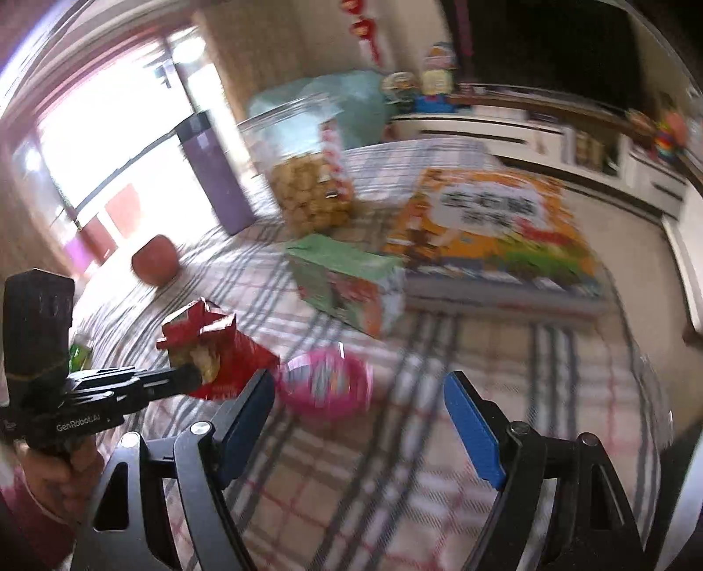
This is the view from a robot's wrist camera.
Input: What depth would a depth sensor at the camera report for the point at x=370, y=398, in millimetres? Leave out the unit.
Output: 139
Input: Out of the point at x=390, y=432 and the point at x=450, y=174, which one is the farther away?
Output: point at x=450, y=174
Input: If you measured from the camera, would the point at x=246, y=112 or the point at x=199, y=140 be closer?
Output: point at x=199, y=140
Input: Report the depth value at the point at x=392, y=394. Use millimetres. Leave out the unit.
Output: 138
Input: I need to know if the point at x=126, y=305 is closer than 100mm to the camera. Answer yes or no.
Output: no
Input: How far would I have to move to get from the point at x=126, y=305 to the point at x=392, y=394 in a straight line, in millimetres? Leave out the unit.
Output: 472
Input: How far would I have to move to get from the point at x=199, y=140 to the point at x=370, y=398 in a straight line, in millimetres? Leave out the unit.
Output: 365
